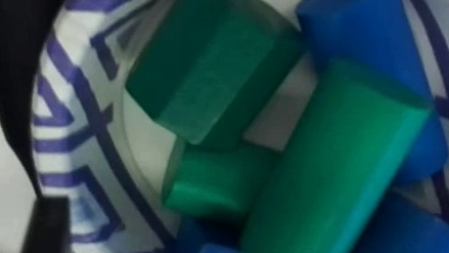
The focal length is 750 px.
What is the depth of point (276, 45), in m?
0.209
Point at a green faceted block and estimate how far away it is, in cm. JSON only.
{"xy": [226, 47], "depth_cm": 20.8}
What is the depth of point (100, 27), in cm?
21.4
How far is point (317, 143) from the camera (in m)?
0.202
